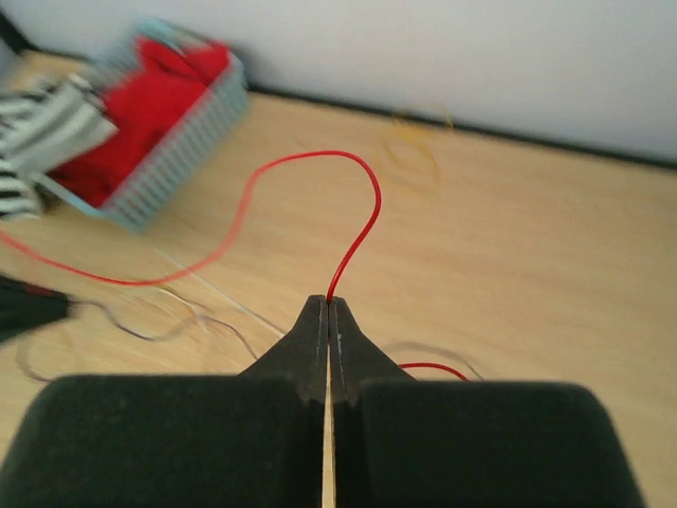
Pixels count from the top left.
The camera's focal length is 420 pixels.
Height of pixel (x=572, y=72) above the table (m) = 0.10
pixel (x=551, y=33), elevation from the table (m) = 0.15
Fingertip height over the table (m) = 0.36
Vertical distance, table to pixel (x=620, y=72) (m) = 0.11
